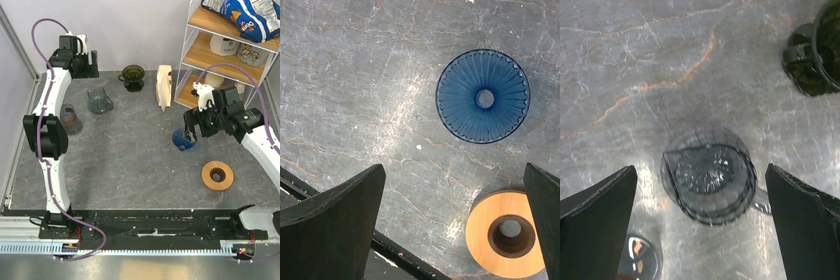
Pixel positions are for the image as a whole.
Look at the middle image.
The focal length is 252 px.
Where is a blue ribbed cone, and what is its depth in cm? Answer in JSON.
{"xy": [483, 96], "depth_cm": 32.9}
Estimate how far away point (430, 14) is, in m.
0.327
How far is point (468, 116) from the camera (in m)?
0.298
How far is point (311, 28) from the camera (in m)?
0.355
